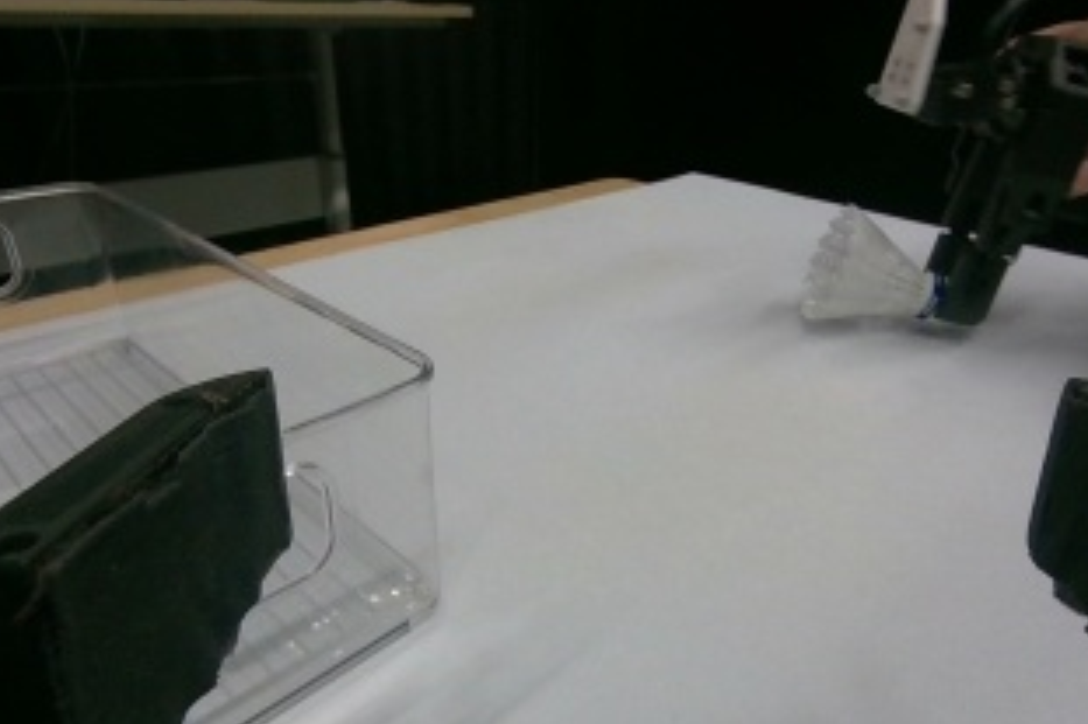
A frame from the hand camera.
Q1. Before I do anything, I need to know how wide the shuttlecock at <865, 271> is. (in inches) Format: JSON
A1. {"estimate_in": 2}

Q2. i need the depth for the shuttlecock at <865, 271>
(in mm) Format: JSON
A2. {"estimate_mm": 407}

